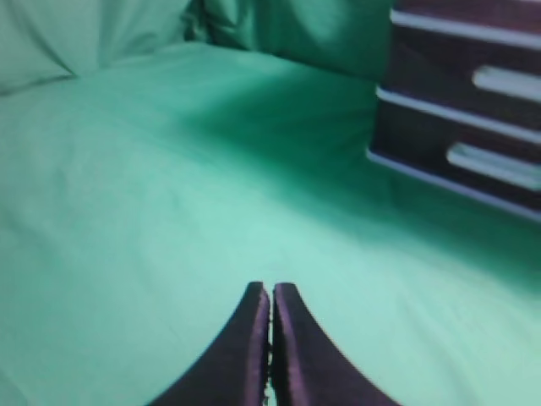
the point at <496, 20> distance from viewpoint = 0.399 metres.
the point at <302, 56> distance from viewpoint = 0.861 metres.
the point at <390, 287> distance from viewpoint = 0.389 metres.
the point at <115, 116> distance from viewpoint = 0.716 metres.
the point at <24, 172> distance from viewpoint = 0.579 metres.
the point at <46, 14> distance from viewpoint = 0.764 metres.
